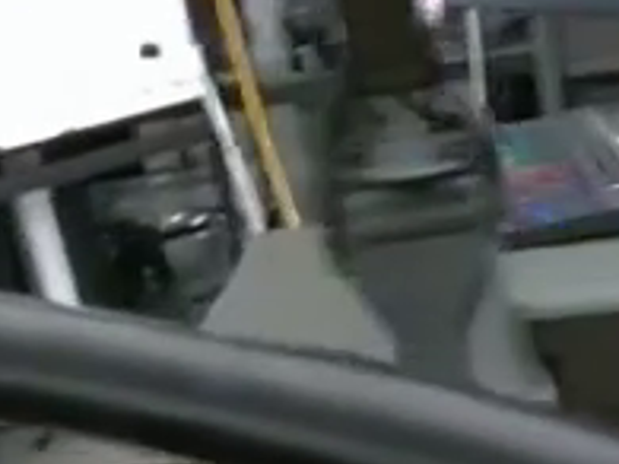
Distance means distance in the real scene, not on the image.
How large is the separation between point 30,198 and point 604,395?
2523 mm

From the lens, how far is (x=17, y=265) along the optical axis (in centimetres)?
305.4

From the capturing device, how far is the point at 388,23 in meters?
0.466

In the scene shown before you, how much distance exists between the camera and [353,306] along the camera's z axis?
41.66 inches

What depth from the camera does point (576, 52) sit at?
3.185 metres

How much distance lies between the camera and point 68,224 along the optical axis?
3320 millimetres

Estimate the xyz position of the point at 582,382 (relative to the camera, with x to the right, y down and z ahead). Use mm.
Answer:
(228, 124, 825)

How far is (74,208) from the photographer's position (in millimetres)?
3331

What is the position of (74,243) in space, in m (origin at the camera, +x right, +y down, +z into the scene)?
(-0.713, 0.045, 3.353)

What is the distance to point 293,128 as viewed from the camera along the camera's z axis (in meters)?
3.224

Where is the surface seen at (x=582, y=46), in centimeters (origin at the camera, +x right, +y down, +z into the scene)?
(85.3, -57.5, 318.1)

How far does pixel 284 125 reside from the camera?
315.4cm

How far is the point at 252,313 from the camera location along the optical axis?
1116 mm
